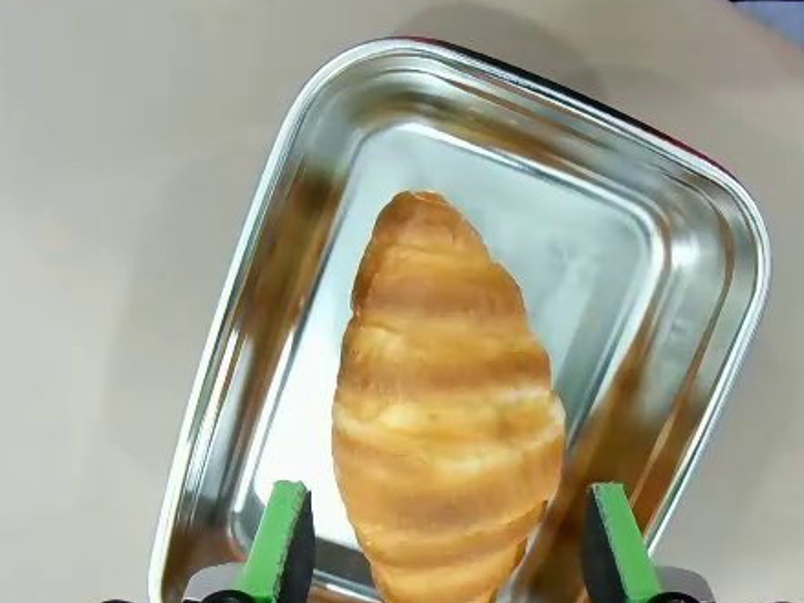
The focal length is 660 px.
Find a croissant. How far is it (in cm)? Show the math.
Location: (444, 413)
Edge pixels: (332, 423), (564, 423)
Size in the image = 564 - 332 = 232 px
Actual size: about 6.6 cm
Distance = focal length * actual size / size in the image = 660 * 6.6 / 232 = 18.8 cm
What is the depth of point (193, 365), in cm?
21.0
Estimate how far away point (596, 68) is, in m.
0.199
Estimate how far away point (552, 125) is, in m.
0.168
